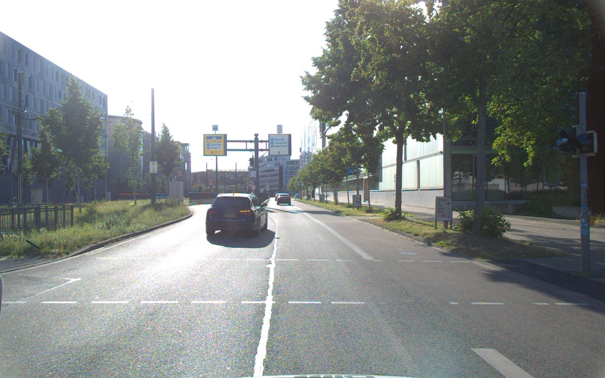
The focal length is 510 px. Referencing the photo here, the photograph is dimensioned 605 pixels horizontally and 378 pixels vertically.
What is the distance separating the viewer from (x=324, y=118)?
2679cm

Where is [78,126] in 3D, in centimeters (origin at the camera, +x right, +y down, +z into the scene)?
(-1111, -276, 2472)

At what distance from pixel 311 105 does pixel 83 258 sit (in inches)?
576

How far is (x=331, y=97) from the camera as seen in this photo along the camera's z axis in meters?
21.9

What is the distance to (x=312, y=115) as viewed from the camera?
27.0 metres

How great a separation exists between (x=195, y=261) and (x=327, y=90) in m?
12.3

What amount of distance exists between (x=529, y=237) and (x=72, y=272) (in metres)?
13.8

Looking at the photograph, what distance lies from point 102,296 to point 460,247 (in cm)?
986

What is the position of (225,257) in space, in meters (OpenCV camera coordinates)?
(-1.97, 1.65, 12.25)

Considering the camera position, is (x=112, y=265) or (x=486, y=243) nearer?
(x=112, y=265)

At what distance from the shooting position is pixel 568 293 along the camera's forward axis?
8587 mm

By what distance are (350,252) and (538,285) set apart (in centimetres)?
528

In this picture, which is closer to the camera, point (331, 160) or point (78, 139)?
point (78, 139)

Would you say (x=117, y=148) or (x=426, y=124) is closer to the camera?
(x=426, y=124)

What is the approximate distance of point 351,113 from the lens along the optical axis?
22435 mm

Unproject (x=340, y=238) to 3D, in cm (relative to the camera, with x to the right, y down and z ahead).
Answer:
(114, 175, 1769)

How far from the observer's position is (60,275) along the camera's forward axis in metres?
9.55

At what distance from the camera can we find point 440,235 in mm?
16807

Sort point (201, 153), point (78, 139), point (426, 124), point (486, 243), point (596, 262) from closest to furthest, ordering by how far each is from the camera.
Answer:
1. point (596, 262)
2. point (486, 243)
3. point (426, 124)
4. point (78, 139)
5. point (201, 153)

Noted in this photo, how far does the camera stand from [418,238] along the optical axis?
17.3m

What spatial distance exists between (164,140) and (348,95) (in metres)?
28.0

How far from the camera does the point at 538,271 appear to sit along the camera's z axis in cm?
1059

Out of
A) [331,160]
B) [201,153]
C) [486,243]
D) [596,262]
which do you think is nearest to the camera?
[596,262]
